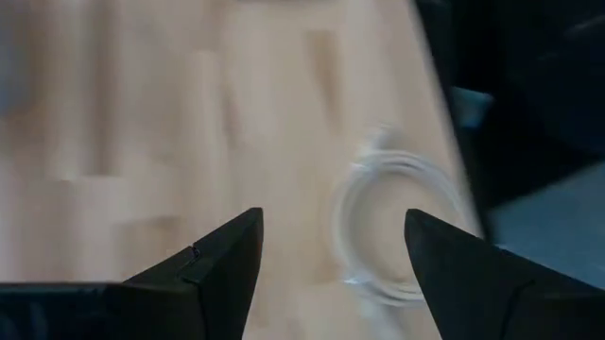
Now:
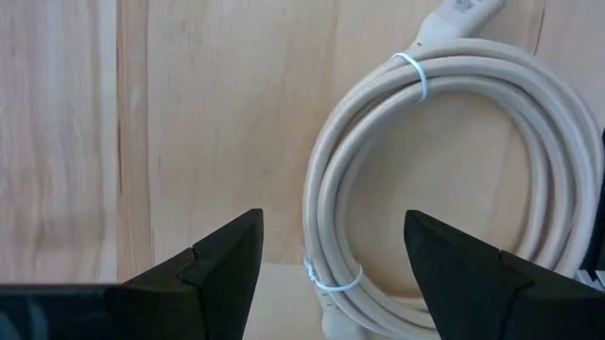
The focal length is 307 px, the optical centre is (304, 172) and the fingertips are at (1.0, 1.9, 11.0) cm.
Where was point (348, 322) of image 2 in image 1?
[375, 304]
